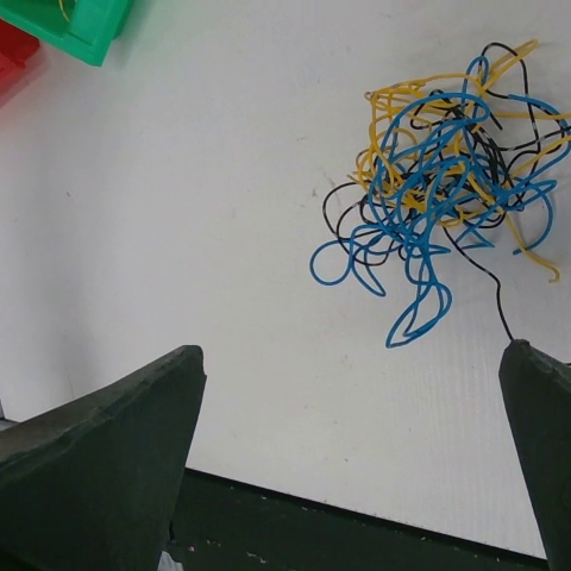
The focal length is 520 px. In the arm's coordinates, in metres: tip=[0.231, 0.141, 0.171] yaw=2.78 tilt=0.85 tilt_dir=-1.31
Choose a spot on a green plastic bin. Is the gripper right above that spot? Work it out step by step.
Green plastic bin: pixel (80, 35)
Going straight down, the gripper lands at: (516, 267)
Error right in the picture ≈ -0.315 m
Error up in the picture ≈ 0.150 m
Picture right, in the arm's axes = (cos(yaw), sin(yaw)) = (cos(2.78), sin(2.78)) = (-0.935, 0.354)
Picture up, in the arm's axes = (-sin(yaw), cos(yaw)) = (-0.354, -0.935)
Move = error right × picture right + error up × picture up = -0.315 × (-0.935, 0.354) + 0.150 × (-0.354, -0.935) = (0.241, -0.252) m
New position = tip + move = (0.231, 0.141) + (0.241, -0.252) = (0.472, -0.111) m
Length of the move = √(0.241² + (-0.252)²) = 0.349 m
Lined up (within 0.02 m)? 0.349 ≥ 0.02, so no
